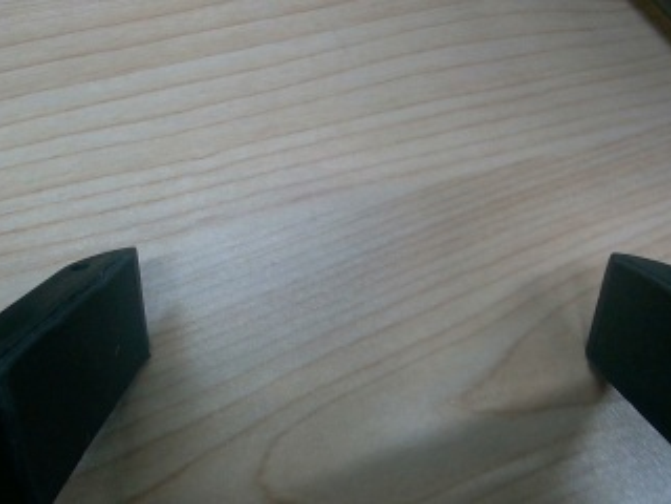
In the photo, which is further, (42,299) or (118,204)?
(118,204)

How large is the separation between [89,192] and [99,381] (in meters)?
0.06

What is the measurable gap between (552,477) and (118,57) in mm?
153

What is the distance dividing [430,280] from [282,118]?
2.33 inches

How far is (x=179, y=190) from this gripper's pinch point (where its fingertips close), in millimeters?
52

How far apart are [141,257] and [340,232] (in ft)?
0.16

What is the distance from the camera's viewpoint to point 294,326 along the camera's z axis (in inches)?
3.96

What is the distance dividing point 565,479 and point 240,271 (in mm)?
80

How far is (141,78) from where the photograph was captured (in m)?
0.13

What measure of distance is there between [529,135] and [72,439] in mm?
123

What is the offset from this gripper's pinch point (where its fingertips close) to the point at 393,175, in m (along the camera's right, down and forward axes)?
(0.008, -0.027, 0.004)

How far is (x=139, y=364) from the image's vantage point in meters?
0.09

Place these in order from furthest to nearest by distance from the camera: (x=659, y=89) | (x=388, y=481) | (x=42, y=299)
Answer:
1. (x=659, y=89)
2. (x=388, y=481)
3. (x=42, y=299)

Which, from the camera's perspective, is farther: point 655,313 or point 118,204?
point 118,204

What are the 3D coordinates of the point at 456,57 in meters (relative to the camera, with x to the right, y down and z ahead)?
(0.036, -0.058, 0.136)

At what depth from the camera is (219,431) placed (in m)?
0.09

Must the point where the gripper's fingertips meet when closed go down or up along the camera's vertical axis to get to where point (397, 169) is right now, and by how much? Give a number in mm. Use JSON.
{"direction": "up", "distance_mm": 29}

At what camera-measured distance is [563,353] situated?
10.0 cm

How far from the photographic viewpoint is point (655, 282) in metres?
0.07

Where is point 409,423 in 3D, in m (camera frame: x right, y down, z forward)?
(0.015, 0.035, 0.093)

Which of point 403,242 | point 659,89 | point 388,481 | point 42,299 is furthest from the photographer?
point 659,89

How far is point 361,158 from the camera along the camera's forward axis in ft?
0.39

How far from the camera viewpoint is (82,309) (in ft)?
0.22

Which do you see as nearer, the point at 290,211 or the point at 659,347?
the point at 659,347

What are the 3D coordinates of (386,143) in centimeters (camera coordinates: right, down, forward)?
(1.4, -2.9, 12.2)

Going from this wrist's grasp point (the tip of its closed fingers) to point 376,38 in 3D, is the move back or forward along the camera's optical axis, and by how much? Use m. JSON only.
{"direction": "forward", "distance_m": 0.024}

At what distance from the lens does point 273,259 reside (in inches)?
4.21
